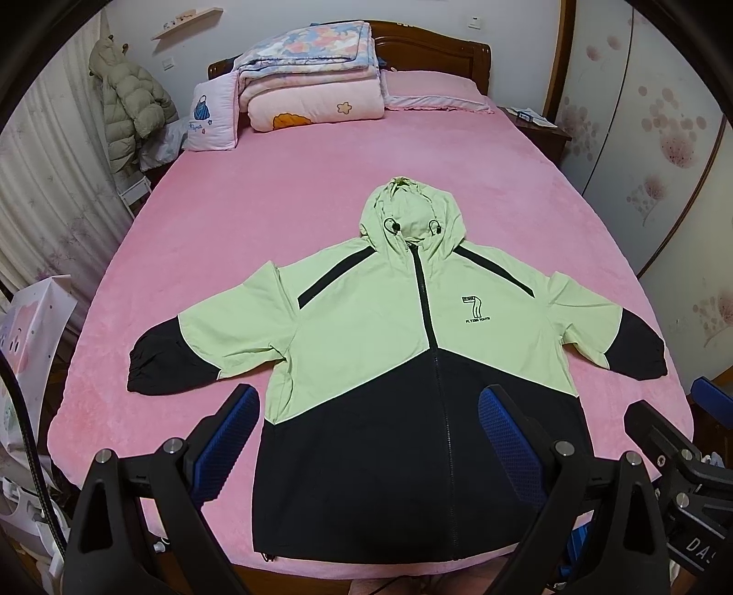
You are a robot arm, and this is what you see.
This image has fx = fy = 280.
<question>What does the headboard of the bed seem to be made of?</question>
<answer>Dark brown wood</answer>
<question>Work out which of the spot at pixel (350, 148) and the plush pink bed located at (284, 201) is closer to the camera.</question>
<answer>The plush pink bed located at (284, 201)</answer>
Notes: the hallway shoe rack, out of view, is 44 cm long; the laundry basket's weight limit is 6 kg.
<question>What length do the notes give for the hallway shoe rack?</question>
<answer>44 cm</answer>
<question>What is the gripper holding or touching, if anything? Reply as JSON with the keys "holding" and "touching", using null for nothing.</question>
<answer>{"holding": null, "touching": null}</answer>
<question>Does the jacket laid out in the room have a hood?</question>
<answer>Yes, the jacket has a hood.</answer>
